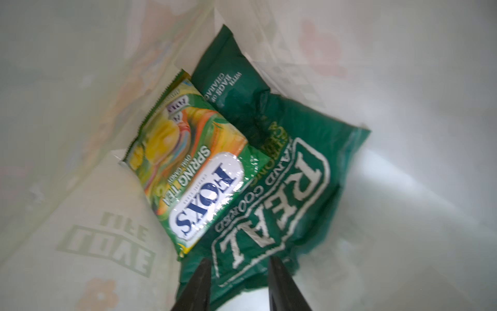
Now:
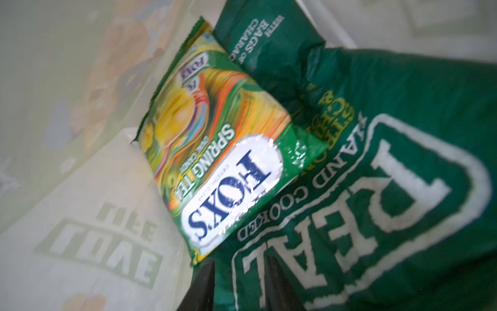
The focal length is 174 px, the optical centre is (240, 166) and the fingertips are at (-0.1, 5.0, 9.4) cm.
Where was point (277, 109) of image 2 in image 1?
[238, 135]
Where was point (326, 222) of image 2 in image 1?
[272, 204]
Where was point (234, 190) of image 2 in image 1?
[211, 192]
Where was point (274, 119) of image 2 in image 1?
[236, 142]
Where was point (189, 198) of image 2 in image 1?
[176, 202]
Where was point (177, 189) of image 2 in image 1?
[165, 197]
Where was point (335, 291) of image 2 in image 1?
[278, 244]
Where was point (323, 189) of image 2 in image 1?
[272, 185]
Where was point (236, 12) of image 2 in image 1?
[207, 66]
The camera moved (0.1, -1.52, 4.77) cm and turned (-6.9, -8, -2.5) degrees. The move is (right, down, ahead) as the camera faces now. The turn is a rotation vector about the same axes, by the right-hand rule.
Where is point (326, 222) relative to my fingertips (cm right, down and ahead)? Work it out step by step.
Same point in image 1: (272, 204)
Lens distortion: small
Without the rotation = (272, 204) rotated by (6.9, 8, 2.5) degrees = (296, 185)
Shift in y = 185 - 222 = -37 px
Pixels from centre = 185 - 166 = 19 px
Depth = (focal length * move down - pixels from centre * move ahead) / shift = (174 * (-1.52) - 19 * 4.77) / (-37) = (-264.48 - 90.63) / (-37) = -355.11 / (-37) = 9.6 cm
Right of the camera ≈ 4.8 cm
Down from the camera ≈ 2.9 cm
Offset = (right, down, depth) - fingertips = (4.8, 2.9, 9.6) - (-0.1, 5.0, 9.4) = (4.9, -2.1, 0.2) cm
If I closed now, would that point be between the fingertips? no
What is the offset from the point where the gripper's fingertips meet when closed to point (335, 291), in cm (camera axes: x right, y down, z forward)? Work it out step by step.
Same point in image 1: (278, 244)
Lens distortion: small
Without the rotation = (278, 244) rotated by (6.9, 8, 2.5) degrees = (299, 225)
Shift in y = 225 - 291 = -66 px
Pixels from centre = 225 - 166 = 59 px
Depth = (focal length * move down - pixels from centre * move ahead) / shift = (174 * (-1.52) - 59 * 4.77) / (-66) = (-264.48 - 281.43) / (-66) = -545.91 / (-66) = 8.3 cm
Right of the camera ≈ 4.5 cm
Down from the camera ≈ 5.5 cm
Offset = (right, down, depth) - fingertips = (4.5, 5.5, 8.3) - (-0.1, 5.0, 9.4) = (4.6, 0.5, -1.1) cm
If I closed now, would that point be between the fingertips? maybe
